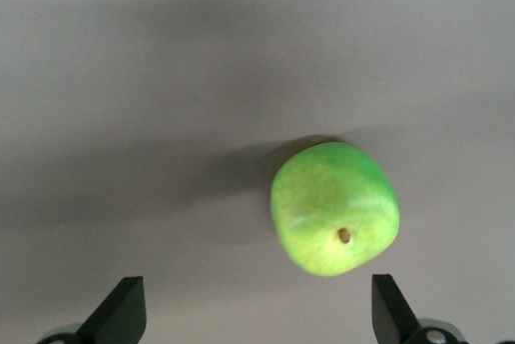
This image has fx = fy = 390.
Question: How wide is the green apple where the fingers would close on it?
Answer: 7.3 cm.

